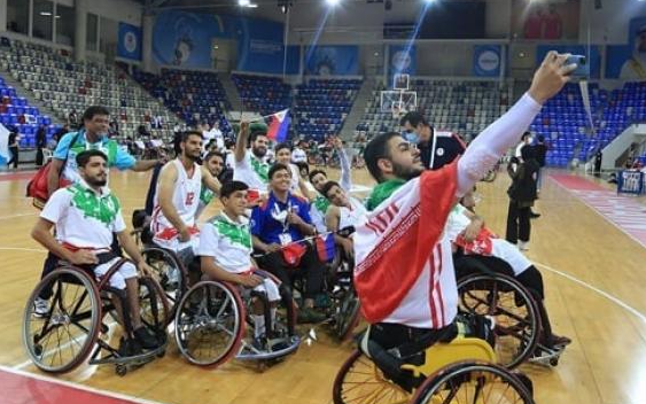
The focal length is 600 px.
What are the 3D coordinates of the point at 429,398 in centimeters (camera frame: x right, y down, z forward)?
(32, 59, 180)

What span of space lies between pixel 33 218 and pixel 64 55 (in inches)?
613

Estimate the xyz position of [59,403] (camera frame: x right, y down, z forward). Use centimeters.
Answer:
(-114, 87, 266)

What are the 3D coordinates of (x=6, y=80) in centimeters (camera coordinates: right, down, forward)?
(-917, -351, 1761)

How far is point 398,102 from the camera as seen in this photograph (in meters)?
23.5

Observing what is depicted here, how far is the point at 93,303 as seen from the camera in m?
2.85

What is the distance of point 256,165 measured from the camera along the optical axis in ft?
15.8

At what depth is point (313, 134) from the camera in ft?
87.4

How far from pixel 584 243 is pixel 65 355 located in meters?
6.07

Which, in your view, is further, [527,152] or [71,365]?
[527,152]

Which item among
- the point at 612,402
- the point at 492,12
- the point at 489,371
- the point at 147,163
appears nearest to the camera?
the point at 489,371

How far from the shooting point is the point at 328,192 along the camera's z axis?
13.7ft

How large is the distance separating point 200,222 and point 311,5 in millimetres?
22077

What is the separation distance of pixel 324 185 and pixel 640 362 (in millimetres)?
2309

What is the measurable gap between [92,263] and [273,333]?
989mm

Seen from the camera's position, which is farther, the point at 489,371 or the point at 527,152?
the point at 527,152

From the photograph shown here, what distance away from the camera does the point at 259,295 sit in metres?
3.18

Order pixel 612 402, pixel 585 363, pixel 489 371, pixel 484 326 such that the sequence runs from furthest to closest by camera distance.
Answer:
pixel 585 363
pixel 612 402
pixel 484 326
pixel 489 371

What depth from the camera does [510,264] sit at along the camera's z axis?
321 centimetres

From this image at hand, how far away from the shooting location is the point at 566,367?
329 cm

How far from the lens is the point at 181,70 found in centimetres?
2699

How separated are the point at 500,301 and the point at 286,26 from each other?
26.9 m

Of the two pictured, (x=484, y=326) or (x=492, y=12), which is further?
(x=492, y=12)
